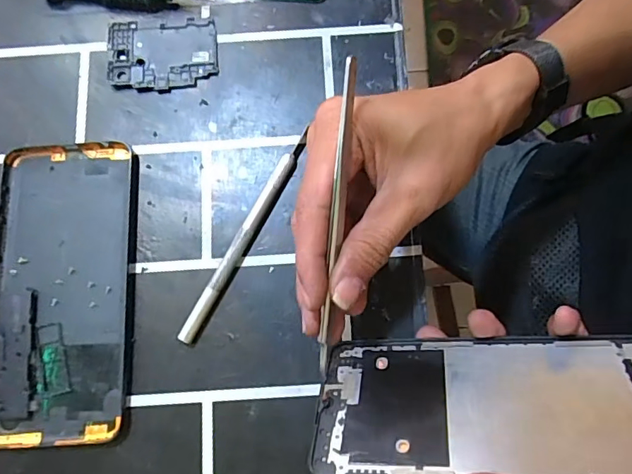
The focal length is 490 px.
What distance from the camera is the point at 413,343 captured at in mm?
253

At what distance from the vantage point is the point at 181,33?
0.305 meters

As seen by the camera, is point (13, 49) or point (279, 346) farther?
point (13, 49)

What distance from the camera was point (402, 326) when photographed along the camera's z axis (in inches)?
10.38

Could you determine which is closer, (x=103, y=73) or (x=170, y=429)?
(x=170, y=429)

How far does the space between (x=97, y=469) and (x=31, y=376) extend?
6.1 centimetres

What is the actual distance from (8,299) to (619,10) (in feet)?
1.253

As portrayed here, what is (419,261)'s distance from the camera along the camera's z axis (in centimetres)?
27.2

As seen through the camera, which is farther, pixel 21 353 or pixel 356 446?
pixel 21 353

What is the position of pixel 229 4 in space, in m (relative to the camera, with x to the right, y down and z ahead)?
(-0.055, -0.147, 0.309)

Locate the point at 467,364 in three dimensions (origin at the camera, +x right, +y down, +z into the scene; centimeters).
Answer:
(7.3, 6.1, 23.6)

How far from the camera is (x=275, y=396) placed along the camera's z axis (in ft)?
0.863

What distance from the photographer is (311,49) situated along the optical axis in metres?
0.301

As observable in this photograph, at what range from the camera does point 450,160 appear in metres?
0.218

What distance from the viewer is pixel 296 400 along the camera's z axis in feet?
0.859

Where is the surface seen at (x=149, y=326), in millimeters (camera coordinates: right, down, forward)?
(-91, 49, 275)

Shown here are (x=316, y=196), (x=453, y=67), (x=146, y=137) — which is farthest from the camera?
(x=453, y=67)

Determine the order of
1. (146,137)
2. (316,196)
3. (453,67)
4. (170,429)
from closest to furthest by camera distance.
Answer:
(316,196), (170,429), (146,137), (453,67)

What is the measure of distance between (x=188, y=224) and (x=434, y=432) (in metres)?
0.170

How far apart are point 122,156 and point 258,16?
0.394 feet

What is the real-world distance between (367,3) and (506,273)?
0.856ft

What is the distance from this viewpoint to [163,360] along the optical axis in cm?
27.0

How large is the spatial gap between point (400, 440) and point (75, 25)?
12.06 inches
